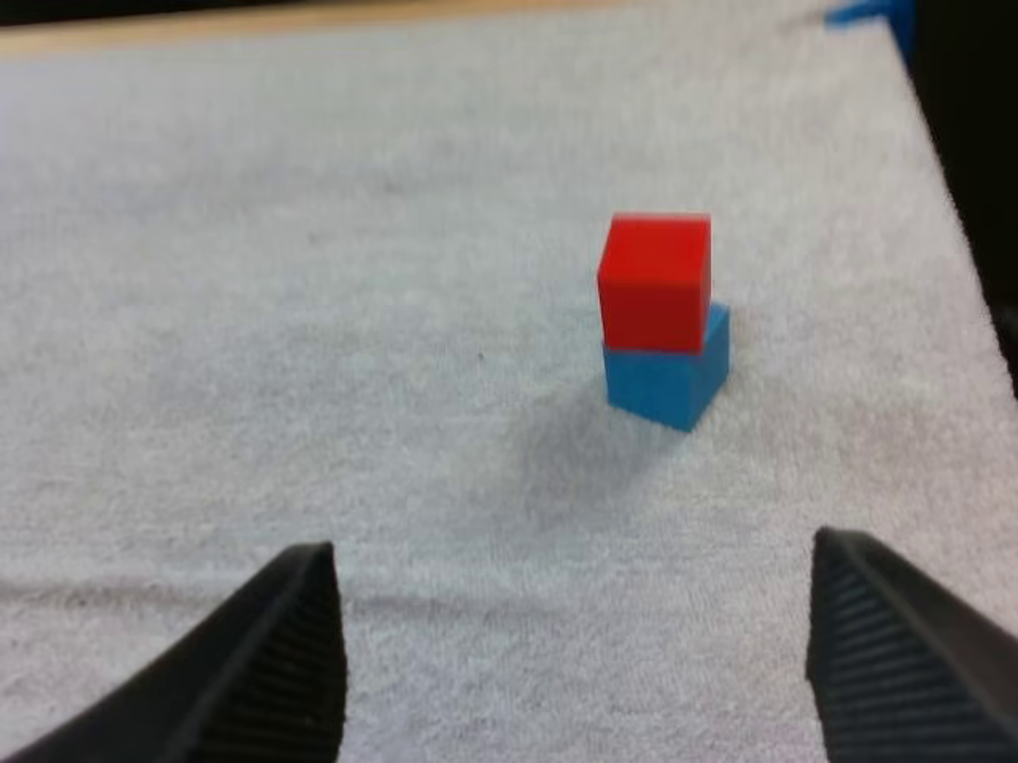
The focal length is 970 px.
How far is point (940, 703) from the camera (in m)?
0.085
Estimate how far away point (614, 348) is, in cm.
39.0
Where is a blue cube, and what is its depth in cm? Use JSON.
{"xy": [665, 388], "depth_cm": 39.1}
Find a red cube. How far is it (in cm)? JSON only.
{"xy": [656, 261], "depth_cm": 36.4}
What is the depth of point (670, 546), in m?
0.365
